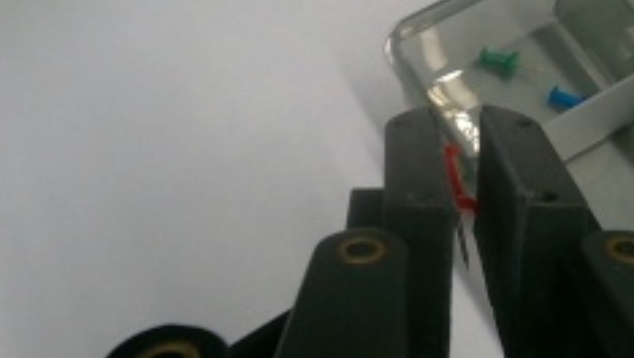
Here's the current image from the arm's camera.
[request] How far is the green pushpin at (494, 61) from me, looking through this camera?
[reply] 0.191 m
[request] How far is the spot at (123, 280) from where the picture was taken?
[reply] 0.200 m
[request] For this image, determine the depth of the spot at (85, 245).
[reply] 0.208 m
[request] Estimate how far the green pushpin at (494, 61) lies from the spot at (529, 115) in the physical scene.
[reply] 0.022 m
